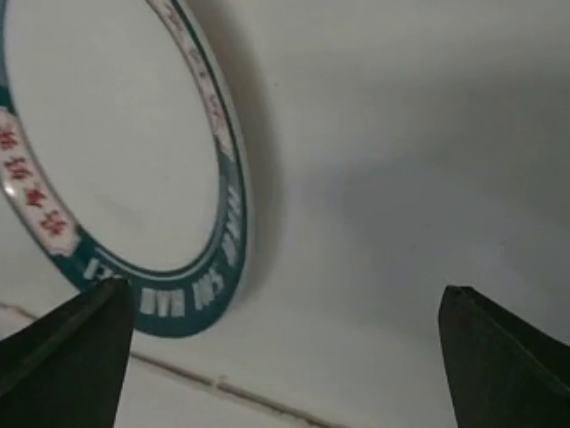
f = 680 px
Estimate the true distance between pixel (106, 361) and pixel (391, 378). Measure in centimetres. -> Best guess: 12.4 centimetres.
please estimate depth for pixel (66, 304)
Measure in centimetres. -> Close to 12.6 centimetres.
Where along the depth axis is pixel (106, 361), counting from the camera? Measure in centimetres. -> Close to 12.7 centimetres.
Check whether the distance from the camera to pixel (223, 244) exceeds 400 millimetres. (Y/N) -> N
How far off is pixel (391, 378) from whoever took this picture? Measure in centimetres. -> Somewhere near 22.6 centimetres.
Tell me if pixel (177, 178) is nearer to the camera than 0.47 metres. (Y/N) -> Y
